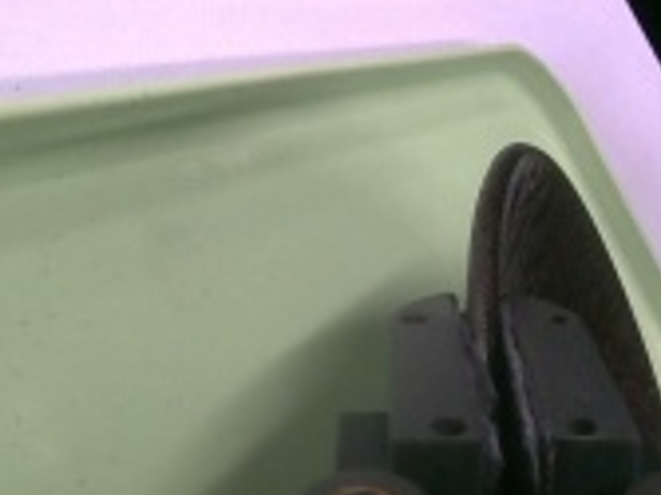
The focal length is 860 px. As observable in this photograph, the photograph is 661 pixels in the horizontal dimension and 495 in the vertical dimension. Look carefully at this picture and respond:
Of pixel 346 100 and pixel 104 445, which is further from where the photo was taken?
pixel 346 100

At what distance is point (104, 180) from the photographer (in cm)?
15.5

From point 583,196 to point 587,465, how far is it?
10.43 inches

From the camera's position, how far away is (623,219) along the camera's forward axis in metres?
0.32

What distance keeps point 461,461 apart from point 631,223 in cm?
26.8

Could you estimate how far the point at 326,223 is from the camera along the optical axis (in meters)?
0.20

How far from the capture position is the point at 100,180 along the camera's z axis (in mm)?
154

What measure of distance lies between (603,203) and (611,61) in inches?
5.52

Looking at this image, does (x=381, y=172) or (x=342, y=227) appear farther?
(x=381, y=172)

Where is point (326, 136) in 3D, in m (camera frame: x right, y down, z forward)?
(0.000, -0.027, 0.212)

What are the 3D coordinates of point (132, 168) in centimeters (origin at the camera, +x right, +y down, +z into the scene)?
(-3.5, -1.4, 16.1)

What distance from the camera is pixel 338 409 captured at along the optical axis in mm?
175

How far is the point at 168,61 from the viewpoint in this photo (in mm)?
189

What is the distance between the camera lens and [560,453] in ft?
0.24

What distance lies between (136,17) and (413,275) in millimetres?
87

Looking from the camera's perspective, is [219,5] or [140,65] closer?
[140,65]

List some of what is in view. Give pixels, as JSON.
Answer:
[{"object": "disc", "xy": [567, 255]}]

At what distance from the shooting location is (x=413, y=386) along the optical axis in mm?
90
